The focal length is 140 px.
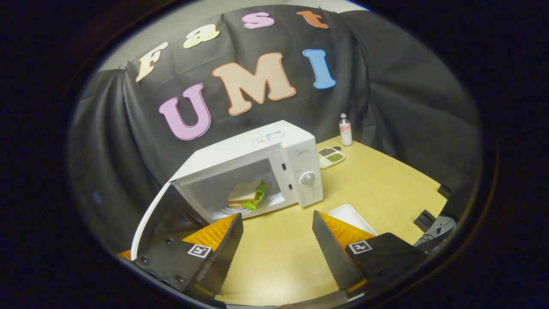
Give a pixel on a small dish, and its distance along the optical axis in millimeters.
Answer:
(330, 155), 633 millimeters

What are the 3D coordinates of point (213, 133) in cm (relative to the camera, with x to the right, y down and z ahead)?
(-32.7, -15.4, 67.3)

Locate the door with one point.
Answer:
[148,227]

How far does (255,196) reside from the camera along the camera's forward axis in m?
0.421

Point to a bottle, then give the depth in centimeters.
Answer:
[345,129], 62.8 centimeters

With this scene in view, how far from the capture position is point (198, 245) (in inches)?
2.55

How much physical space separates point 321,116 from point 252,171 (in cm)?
52.2

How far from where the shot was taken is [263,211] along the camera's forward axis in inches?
17.15

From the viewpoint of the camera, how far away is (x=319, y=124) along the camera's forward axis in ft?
2.484

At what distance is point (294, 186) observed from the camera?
0.375 m

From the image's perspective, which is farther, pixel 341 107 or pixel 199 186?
pixel 341 107

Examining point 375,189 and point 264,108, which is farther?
point 264,108

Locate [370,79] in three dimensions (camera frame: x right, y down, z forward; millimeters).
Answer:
(682, -643, 625)

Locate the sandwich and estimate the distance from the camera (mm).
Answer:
[245, 195], 435 mm

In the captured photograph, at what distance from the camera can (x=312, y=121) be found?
0.740 m

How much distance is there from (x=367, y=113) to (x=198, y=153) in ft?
3.585

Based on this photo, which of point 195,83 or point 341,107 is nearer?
point 195,83

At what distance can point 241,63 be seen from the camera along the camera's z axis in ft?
1.685

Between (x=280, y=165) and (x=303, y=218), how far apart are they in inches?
8.16

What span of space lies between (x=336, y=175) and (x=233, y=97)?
0.625 metres

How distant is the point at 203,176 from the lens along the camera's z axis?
33.1 cm
